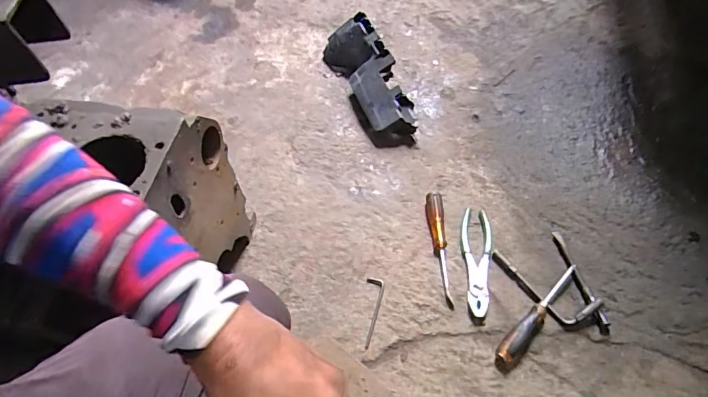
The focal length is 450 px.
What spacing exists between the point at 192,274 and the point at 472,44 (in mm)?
1004

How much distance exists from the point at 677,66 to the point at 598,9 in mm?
263

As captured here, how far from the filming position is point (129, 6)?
1304 millimetres

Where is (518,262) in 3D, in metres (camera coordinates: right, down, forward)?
(0.280, 0.110, 0.765)

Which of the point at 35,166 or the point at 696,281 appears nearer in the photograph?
the point at 35,166

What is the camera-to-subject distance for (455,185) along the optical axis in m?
0.859

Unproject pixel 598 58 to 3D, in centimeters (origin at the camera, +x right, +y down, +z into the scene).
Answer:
(57.5, -33.0, 105.5)

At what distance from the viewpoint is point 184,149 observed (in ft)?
1.766

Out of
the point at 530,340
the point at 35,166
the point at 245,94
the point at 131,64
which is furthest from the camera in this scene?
the point at 131,64

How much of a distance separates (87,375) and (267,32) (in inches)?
38.20

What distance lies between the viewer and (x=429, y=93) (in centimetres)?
99.6

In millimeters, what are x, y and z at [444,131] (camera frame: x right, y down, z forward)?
(189, -141, 943)

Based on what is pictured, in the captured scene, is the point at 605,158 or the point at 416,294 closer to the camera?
the point at 416,294

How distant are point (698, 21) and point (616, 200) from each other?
1.808 feet

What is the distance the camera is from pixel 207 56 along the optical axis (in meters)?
1.126

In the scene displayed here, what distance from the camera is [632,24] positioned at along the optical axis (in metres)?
1.104

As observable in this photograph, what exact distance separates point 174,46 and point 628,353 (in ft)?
3.899

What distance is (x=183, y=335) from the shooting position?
0.258m

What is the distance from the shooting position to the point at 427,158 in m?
0.897

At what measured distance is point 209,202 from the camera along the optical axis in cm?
60.9

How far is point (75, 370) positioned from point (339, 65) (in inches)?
32.89

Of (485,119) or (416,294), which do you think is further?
(485,119)

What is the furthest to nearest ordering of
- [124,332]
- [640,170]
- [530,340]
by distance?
[640,170]
[530,340]
[124,332]
